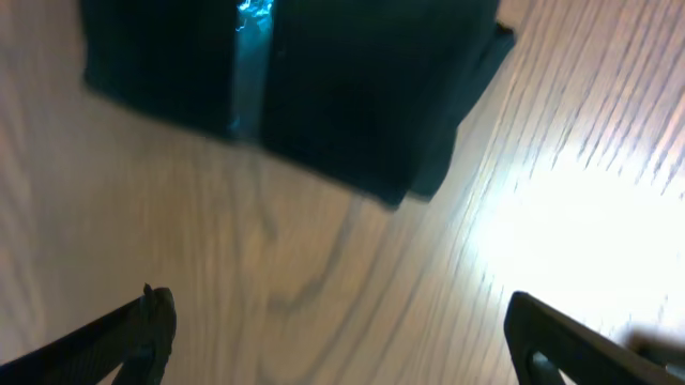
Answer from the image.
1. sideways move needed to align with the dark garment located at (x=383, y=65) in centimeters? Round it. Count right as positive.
+2
